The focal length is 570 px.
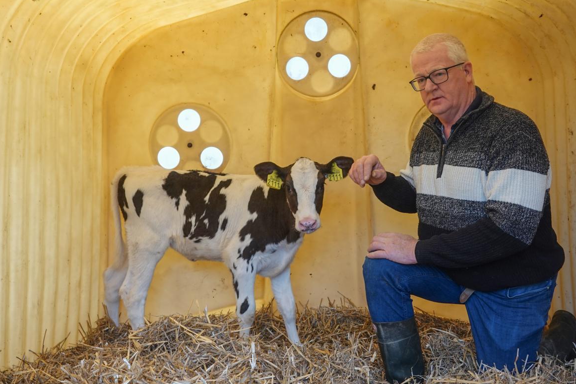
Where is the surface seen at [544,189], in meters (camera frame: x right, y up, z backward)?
(1.37, 0.01, -3.01)

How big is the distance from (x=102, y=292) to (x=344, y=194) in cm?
243

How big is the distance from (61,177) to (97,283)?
106 centimetres

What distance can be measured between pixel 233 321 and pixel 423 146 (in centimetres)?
173

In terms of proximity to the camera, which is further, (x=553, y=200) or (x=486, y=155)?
(x=553, y=200)

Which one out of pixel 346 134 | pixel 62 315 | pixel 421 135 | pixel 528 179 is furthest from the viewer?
pixel 346 134

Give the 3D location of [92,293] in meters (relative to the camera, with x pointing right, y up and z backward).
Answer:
(-1.71, -0.89, -4.93)

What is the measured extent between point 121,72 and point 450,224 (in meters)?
3.64

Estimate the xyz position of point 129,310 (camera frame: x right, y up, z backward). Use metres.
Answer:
(-1.33, -1.00, -4.77)

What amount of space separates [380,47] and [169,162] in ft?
7.63

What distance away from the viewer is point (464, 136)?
328 cm

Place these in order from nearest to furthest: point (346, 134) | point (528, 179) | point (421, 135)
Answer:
1. point (528, 179)
2. point (421, 135)
3. point (346, 134)

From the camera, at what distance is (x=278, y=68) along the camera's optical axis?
18.3ft

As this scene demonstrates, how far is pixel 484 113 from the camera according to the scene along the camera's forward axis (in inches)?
130

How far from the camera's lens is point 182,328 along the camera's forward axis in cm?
361

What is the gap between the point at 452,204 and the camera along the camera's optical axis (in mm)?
3268

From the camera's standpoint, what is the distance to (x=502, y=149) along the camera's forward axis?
3.02 metres

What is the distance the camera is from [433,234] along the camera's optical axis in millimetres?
3411

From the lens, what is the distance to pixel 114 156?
551 centimetres

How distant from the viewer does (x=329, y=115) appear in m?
5.50

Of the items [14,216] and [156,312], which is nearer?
[14,216]

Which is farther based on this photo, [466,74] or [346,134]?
[346,134]

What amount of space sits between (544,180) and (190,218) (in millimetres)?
3015
